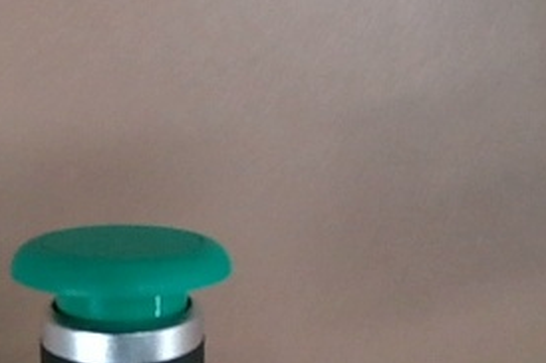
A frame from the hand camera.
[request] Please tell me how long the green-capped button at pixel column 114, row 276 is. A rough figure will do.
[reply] It's 36mm long.
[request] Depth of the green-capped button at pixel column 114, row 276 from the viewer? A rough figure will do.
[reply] Depth: 125mm.
